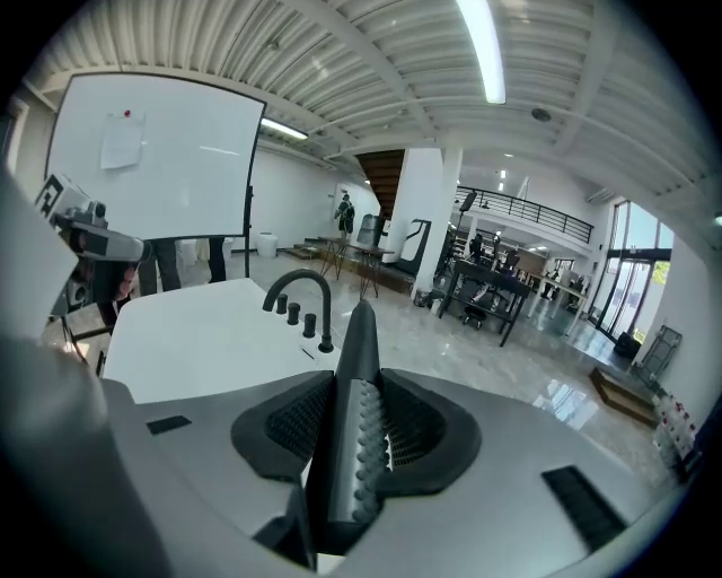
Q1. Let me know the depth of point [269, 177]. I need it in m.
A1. 3.479 m

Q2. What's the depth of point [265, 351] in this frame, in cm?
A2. 55.1 cm

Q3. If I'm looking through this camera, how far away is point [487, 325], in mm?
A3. 2236 mm

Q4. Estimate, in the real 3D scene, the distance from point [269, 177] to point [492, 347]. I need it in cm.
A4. 543.5 cm

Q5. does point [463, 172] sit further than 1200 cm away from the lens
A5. no

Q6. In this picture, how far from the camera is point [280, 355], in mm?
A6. 558 mm

